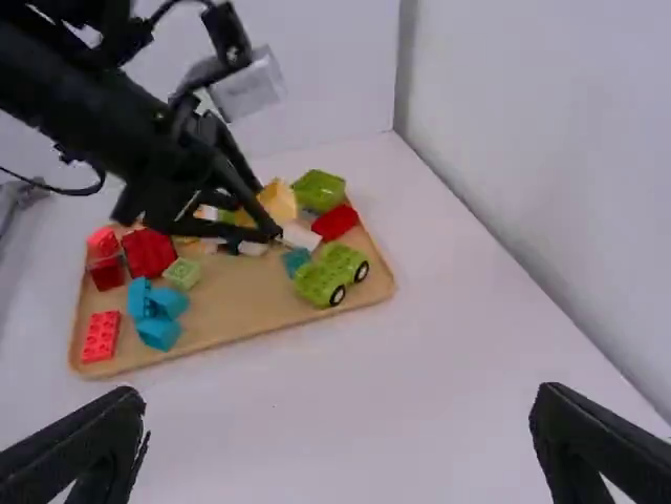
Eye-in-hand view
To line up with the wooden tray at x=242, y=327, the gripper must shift left.
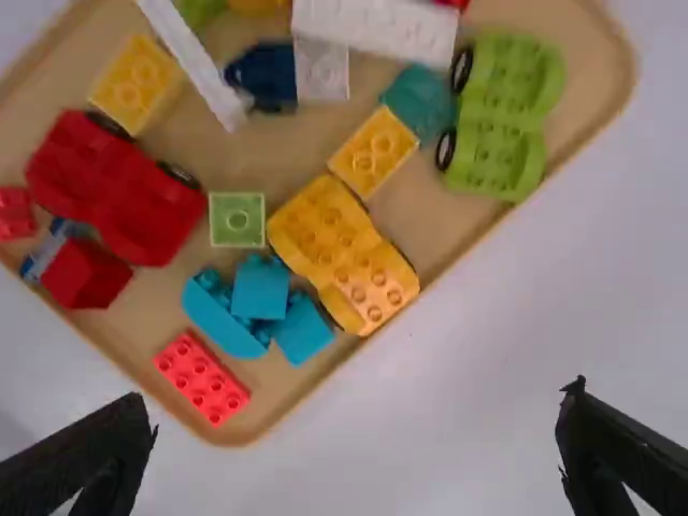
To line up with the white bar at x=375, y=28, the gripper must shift right.
